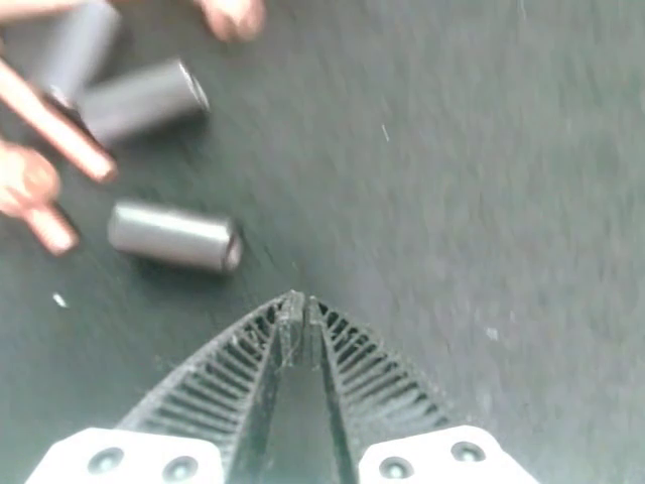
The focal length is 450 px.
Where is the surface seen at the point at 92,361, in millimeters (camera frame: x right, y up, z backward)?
(-78, -39, -149)

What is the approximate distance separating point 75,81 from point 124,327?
84mm

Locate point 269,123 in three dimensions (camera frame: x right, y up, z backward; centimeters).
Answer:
(-2.2, 4.1, -15.5)

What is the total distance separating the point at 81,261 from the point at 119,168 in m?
0.03

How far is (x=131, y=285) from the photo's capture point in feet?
0.50

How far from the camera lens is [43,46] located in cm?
16.5

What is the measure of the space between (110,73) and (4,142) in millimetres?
45

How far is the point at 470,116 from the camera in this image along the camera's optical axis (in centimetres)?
15.1

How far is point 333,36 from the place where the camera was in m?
0.16

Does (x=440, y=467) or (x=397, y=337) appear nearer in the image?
(x=440, y=467)

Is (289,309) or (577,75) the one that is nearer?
(289,309)

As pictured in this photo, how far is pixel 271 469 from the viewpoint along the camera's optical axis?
5.25 inches

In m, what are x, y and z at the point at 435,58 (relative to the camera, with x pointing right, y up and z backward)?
(0.035, 0.062, -0.153)

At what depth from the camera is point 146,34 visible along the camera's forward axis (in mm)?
163

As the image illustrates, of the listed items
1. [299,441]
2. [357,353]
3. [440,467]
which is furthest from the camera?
[299,441]

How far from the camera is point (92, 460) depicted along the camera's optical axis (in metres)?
0.07

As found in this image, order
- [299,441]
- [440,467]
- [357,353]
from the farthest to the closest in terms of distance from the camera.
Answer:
[299,441] > [357,353] > [440,467]

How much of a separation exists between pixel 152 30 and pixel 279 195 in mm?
76

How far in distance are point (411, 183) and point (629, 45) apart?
8.4cm

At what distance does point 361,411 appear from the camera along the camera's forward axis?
0.09m

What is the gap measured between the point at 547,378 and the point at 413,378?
0.06 metres

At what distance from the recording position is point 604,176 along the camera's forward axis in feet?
0.47

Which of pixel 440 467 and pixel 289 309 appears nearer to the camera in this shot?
pixel 440 467
